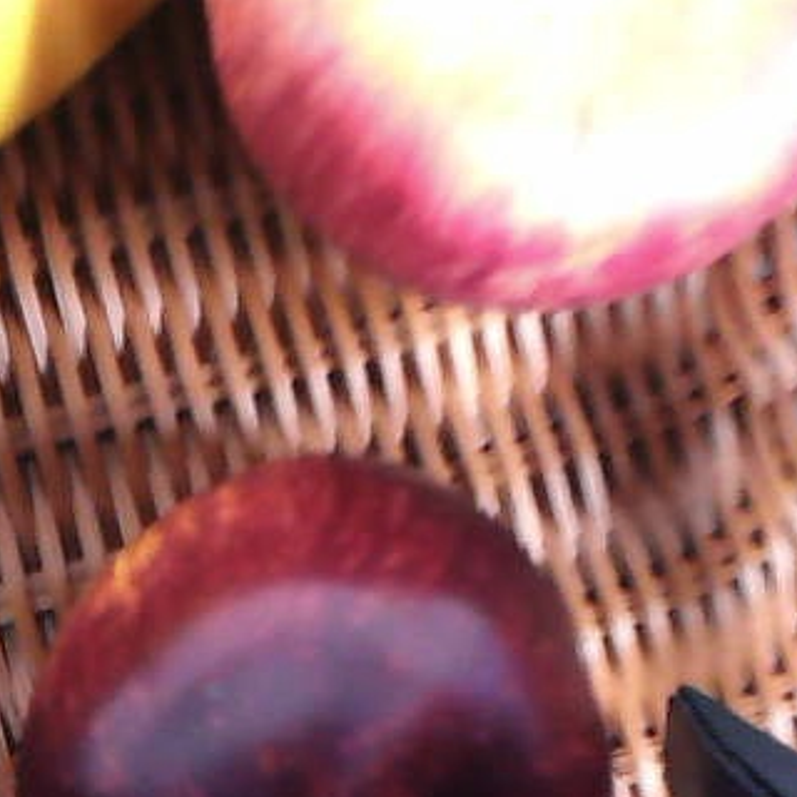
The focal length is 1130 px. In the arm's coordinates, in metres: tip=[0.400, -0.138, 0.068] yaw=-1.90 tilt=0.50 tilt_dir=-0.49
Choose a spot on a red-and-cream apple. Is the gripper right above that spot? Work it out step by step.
Red-and-cream apple: pixel (564, 56)
Spot straight below the gripper: (341, 726)
Gap right in the picture ≈ 0.016 m
Gap up in the picture ≈ 0.061 m
Picture right, in the arm's axes = (cos(yaw), sin(yaw)) = (cos(-1.90), sin(-1.90)) = (-0.323, -0.946)
Picture up, in the arm's axes = (-sin(yaw), cos(yaw)) = (0.946, -0.323)
Move = gap right × picture right + gap up × picture up = 0.016 × (-0.323, -0.946) + 0.061 × (0.946, -0.323) = (0.053, -0.035) m
Target = tip + move = (0.400, -0.138) + (0.053, -0.035) = (0.453, -0.173) m
Distance to move = √(0.053² + (-0.035)²) = 0.064 m
Lined up (within 0.02 m)? 0.064 ≥ 0.02, so no
